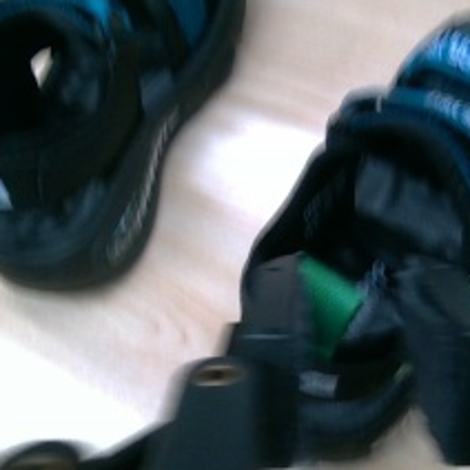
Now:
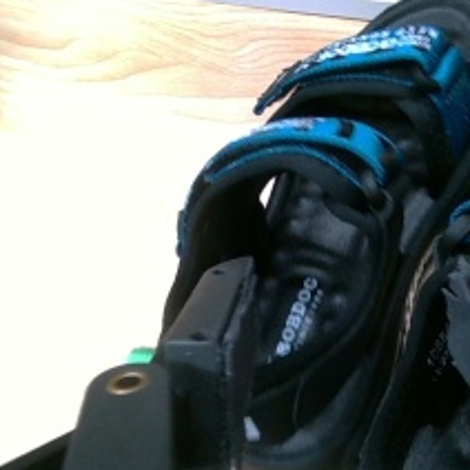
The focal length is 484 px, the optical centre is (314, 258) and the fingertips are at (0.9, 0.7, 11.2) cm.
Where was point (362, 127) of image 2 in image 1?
out of view
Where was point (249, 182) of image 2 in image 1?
[8, 33]
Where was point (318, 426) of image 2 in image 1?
[61, 227]
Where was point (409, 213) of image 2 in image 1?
[150, 81]
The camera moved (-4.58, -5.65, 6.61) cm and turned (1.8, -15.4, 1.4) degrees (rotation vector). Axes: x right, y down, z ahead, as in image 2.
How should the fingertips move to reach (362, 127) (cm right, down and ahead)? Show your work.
Match in image 1: out of view, so can't triangulate
Depth ≈ 13.5 cm
Right of the camera = (x − centre x) × depth / focal length = (362 − 314) × 13.5 / 484 = 1.3 cm
Down from the camera = (y − centre y) × depth / focal length = (127 − 258) × 13.5 / 484 = -3.7 cm
From the fingertips = (right, down, depth) − fingertips = (1.3, -3.7, 13.5) − (0.9, 0.7, 11.2) = (0.4, -4.4, 2.3) cm
Is that point where the fingertips would close? no
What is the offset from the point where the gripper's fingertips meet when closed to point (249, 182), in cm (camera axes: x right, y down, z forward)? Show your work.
Match in image 1: (8, 33)
Lens distortion: small
Corrected for the turn = (8, 33) rotated by (-1.8, 15.4, -1.4) degrees = (165, 81)
Disparity in y = 81 − 182 = -101 px
Pixels from centre = 81 − 258 = -177 px
Depth = (focal length × move down − pixels from centre × move ahead) / disparity = (484 × (-5.65) − (-177) × 6.61) / (-101) = (-2734.6 − (-1169.97)) / (-101) = -1564.63 / (-101) = 15.5 cm
Right of the camera = (x − centre x) × depth / focal length = (249 − 314) × 15.5 / 484 = -2.1 cm
Down from the camera = (y − centre y) × depth / focal length = (182 − 258) × 15.5 / 484 = -2.4 cm
From the fingertips = (right, down, depth) − fingertips = (-2.1, -2.4, 15.5) − (0.9, 0.7, 11.2) = (-3.0, -3.1, 4.3) cm
Is that point where the fingertips would close? no
